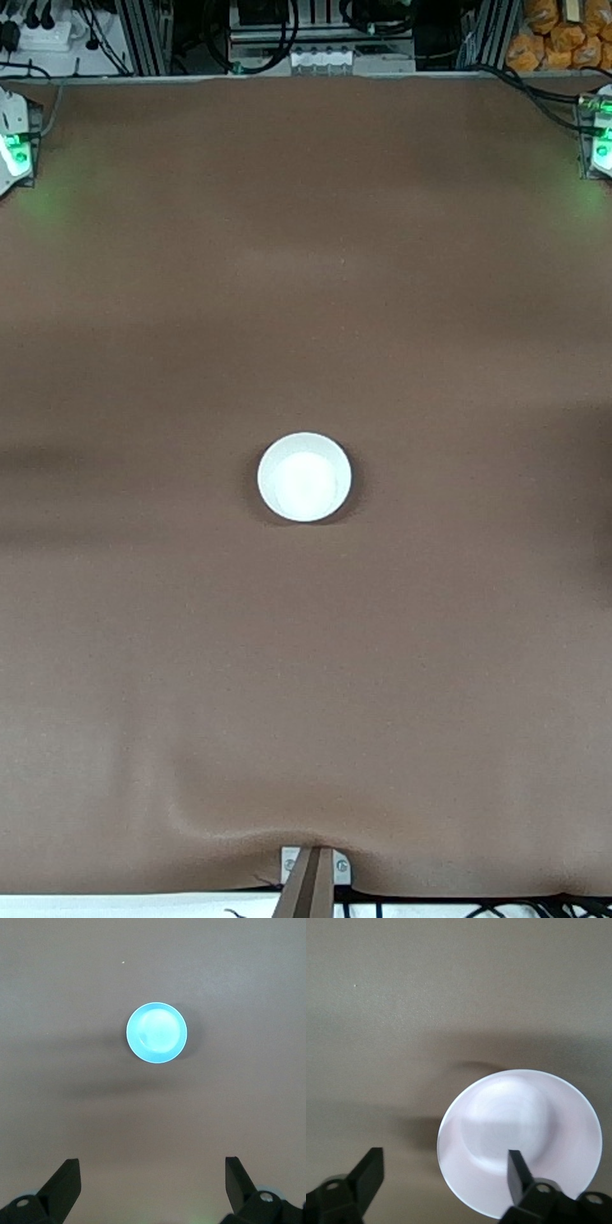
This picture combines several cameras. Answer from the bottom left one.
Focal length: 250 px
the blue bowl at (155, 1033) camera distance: 53 cm
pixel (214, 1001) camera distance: 50 cm
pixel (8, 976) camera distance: 53 cm
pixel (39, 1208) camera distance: 10 cm
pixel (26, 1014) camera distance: 55 cm
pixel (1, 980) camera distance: 54 cm
